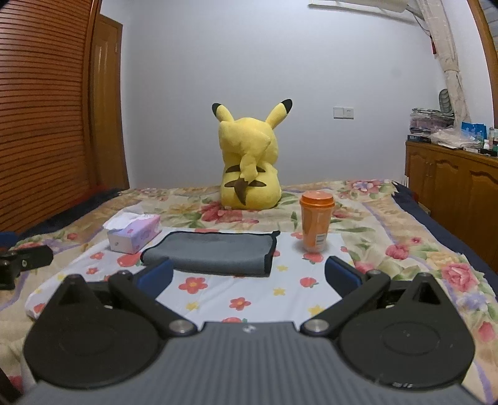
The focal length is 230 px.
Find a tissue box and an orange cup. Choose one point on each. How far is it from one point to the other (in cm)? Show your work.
Tissue box: pixel (130, 239), depth ≈ 52.1 cm
Orange cup: pixel (317, 204), depth ≈ 48.9 cm
Difference in the image plane ≈ 45.7 cm
Depth difference = 52.1 - 48.9 = 3.2 cm
Distance = √(difference in the image plane² + depth difference²) = √(45.7² + 3.2²) = 45.8 cm
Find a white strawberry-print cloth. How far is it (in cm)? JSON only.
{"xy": [296, 291], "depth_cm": 39.7}
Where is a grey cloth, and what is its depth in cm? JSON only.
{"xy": [211, 252], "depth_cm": 51.8}
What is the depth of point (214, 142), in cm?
184.7
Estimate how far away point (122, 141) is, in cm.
188.5
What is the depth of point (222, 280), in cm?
44.0
